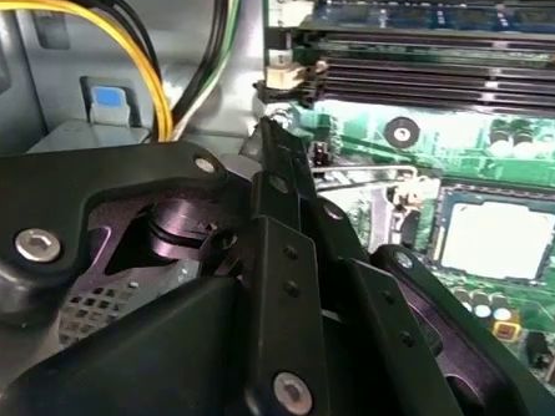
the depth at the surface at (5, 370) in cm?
6.4 cm.
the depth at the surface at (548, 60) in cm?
15.3 cm.
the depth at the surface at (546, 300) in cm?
20.5 cm.
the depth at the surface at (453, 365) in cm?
11.0 cm.
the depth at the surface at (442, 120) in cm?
17.0 cm.
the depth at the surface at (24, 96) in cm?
20.5 cm.
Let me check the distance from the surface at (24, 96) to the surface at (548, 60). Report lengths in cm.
19.9 cm.
